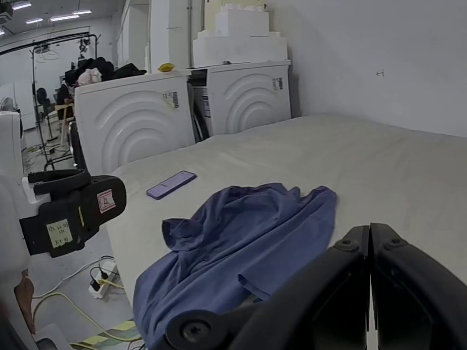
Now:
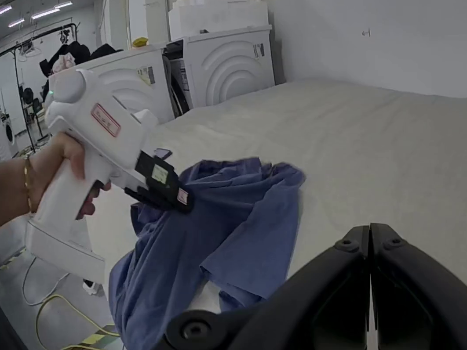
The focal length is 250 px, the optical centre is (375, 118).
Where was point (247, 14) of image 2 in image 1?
[268, 48]
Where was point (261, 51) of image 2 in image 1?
[280, 85]
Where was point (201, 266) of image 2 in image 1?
[239, 279]
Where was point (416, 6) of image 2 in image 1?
[427, 49]
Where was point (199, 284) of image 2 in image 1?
[239, 297]
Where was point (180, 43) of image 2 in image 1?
[203, 72]
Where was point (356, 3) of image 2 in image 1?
[371, 44]
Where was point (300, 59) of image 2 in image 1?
[315, 93]
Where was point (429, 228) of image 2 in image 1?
[435, 252]
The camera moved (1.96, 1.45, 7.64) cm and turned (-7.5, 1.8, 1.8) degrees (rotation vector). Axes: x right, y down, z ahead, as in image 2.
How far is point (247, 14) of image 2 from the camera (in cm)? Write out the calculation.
Same point in image 1: (268, 48)
Lens distortion: too large to triangulate
Depth by eye: about 122.9 cm
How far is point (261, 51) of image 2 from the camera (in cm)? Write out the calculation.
Same point in image 1: (280, 85)
Lens distortion: too large to triangulate
Depth by eye: about 131.5 cm
